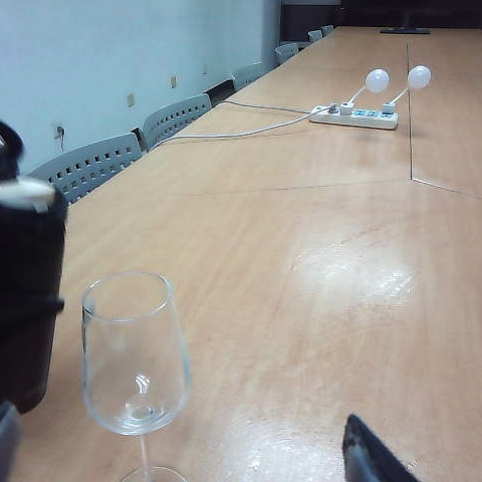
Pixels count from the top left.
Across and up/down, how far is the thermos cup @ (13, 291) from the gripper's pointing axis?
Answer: Move 5.7 in to the left and 4.9 in down.
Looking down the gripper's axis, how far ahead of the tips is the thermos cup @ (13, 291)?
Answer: I'd say 7.8 in.
